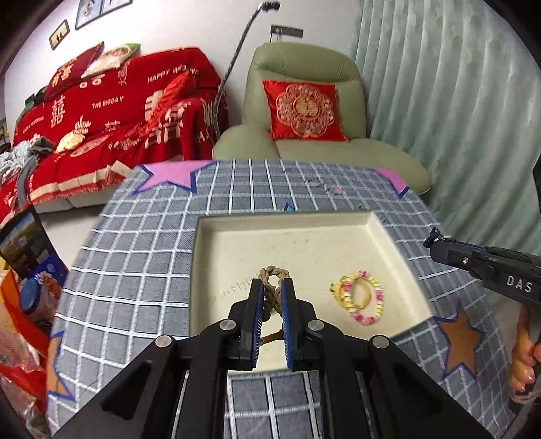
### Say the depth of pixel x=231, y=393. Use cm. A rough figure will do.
16 cm.

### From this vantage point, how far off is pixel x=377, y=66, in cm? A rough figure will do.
94 cm.

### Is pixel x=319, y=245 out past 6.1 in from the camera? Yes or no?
Yes.

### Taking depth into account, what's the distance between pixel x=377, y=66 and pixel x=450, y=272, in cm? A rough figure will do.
140 cm.

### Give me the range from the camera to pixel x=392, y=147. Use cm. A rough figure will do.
93 cm.

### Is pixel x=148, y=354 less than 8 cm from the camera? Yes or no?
Yes.

